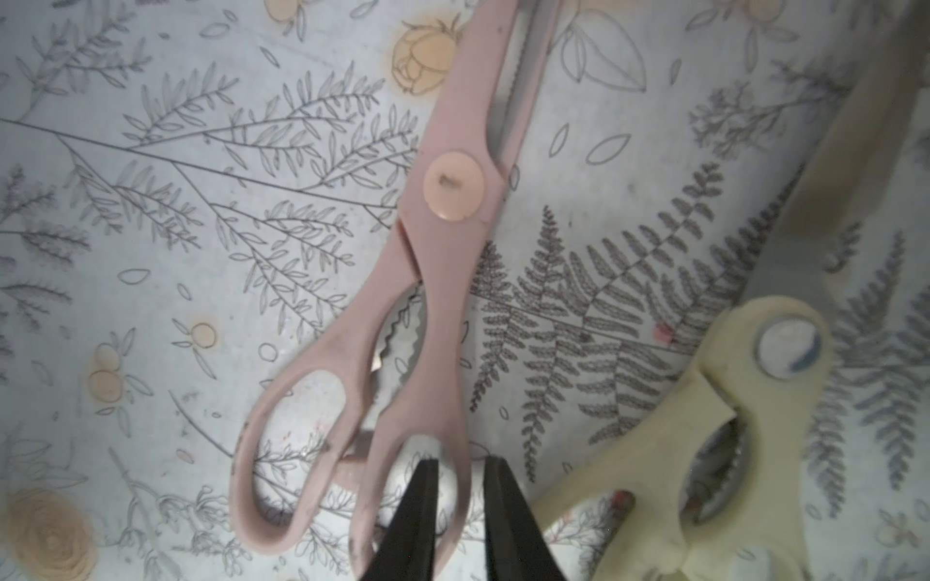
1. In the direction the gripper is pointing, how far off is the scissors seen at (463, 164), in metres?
~0.03 m
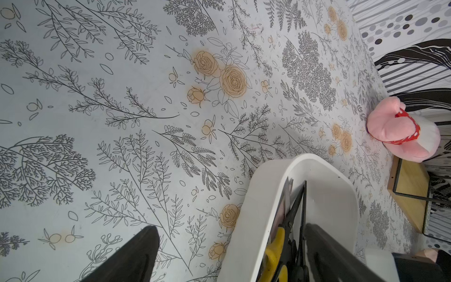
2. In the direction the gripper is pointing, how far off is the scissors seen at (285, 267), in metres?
~0.04 m
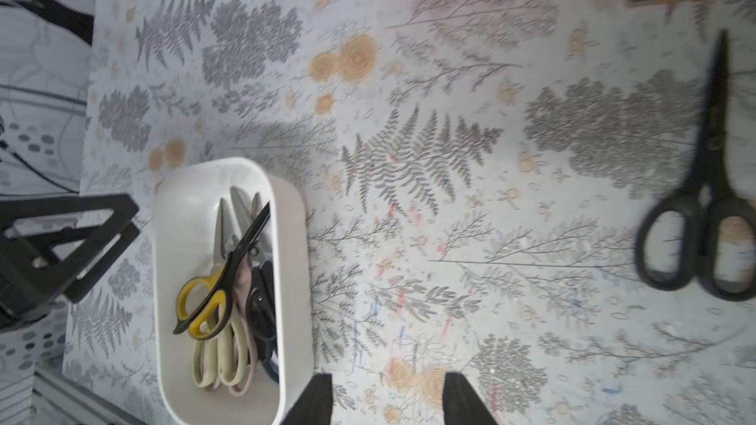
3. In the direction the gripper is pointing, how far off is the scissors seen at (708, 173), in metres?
~0.13 m
